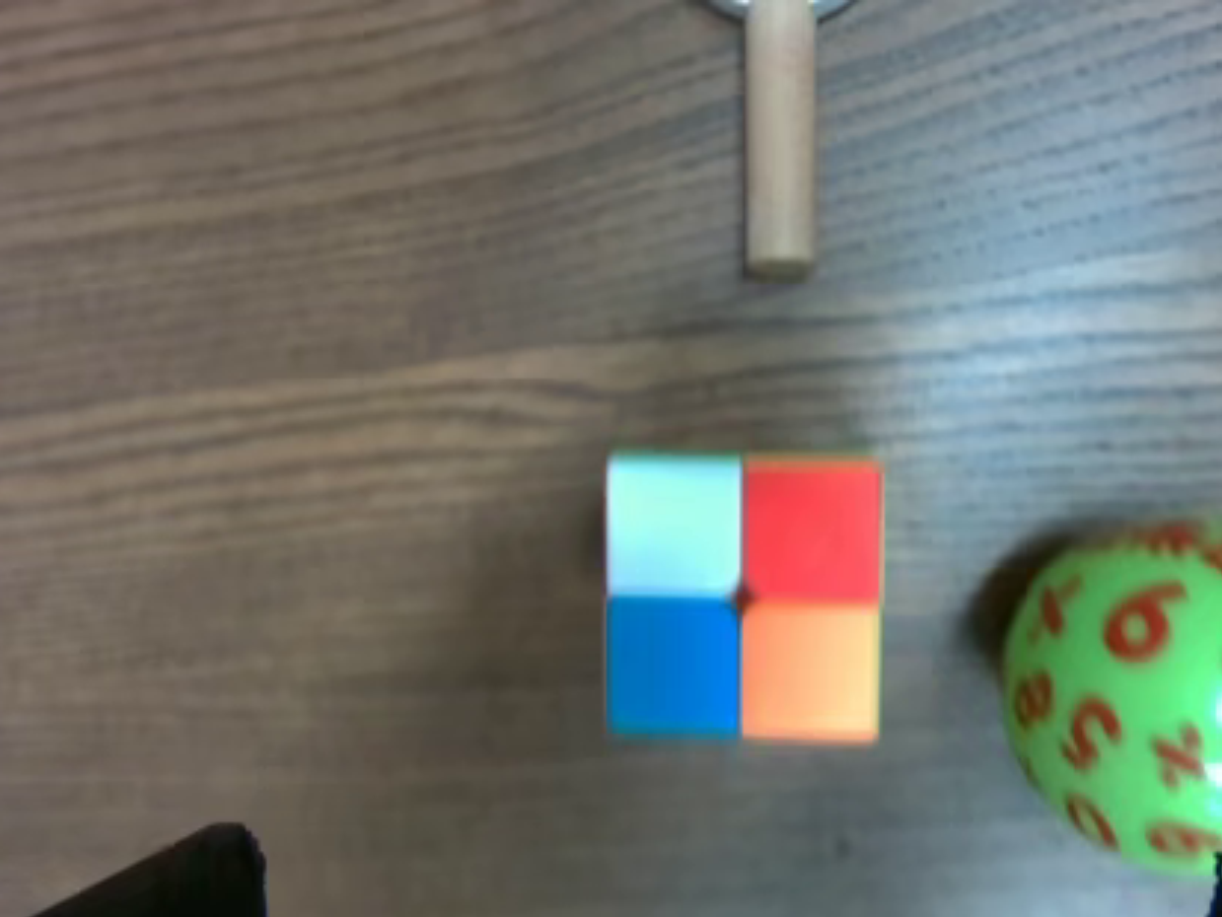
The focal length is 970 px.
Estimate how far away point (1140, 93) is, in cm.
20.1
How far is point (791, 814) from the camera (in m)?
0.226
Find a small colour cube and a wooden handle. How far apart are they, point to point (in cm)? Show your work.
Small colour cube: pixel (738, 530), depth ≈ 16.9 cm
Wooden handle: pixel (785, 149), depth ≈ 19.4 cm
Gap in the image plane ≈ 7.8 cm
Depth gap = 19.4 − 16.9 = 2.5 cm
Total distance = √(gap in the image plane² + depth gap²) = √(7.8² + 2.5²) = 8.2 cm
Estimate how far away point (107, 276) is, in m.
0.228
